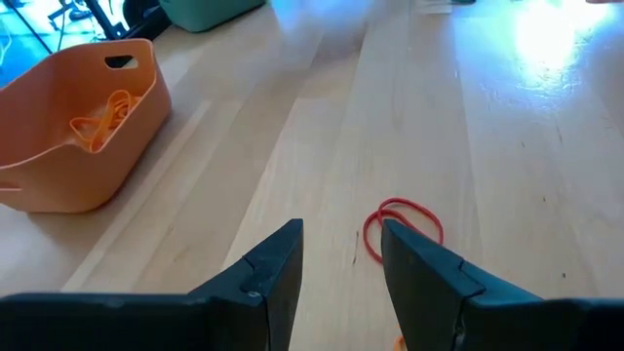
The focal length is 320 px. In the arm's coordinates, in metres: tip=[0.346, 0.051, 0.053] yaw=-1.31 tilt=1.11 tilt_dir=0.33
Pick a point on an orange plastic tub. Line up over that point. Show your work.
Orange plastic tub: at (59, 176)
Going straight down, the gripper lands at: (354, 305)
Gap right in the image ≈ -0.169 m
Gap up in the image ≈ 0.069 m
Image right, in the arm's axes = (cos(yaw), sin(yaw)) = (cos(-1.31), sin(-1.31)) = (0.258, -0.966)
Image up, in the arm's axes = (-sin(yaw), cos(yaw)) = (0.966, 0.258)
Move = gap right · image right + gap up · image up = -0.169 · (0.258, -0.966) + 0.069 · (0.966, 0.258) = (0.023, 0.181) m
New position = tip + move = (0.346, 0.051) + (0.023, 0.181) = (0.369, 0.232) m
Distance to move = √(0.023² + 0.181²) = 0.182 m
Already lined up (within 0.02 m)? 0.182 ≥ 0.02, so no
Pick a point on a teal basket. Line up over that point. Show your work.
Teal basket: at (191, 14)
Going straight down, the gripper lands at: (354, 305)
Gap right in the image ≈ -0.171 m
Gap up in the image ≈ 0.355 m
Image right, in the arm's axes = (cos(yaw), sin(yaw)) = (cos(-1.31), sin(-1.31)) = (0.258, -0.966)
Image up, in the arm's axes = (-sin(yaw), cos(yaw)) = (0.966, 0.258)
Move = gap right · image right + gap up · image up = -0.171 · (0.258, -0.966) + 0.355 · (0.966, 0.258) = (0.299, 0.257) m
New position = tip + move = (0.346, 0.051) + (0.299, 0.257) = (0.645, 0.308) m
Distance to move = √(0.299² + 0.257²) = 0.394 m
Already lined up (within 0.02 m)? 0.394 ≥ 0.02, so no
